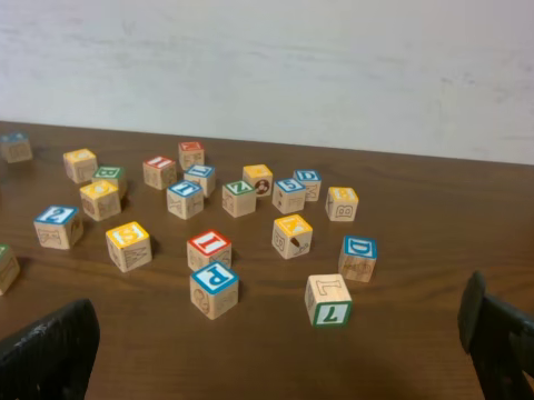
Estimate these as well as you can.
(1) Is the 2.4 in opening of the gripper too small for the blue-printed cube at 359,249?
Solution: nope
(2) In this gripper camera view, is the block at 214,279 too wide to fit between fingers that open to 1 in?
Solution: yep
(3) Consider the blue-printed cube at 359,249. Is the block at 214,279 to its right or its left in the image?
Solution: left
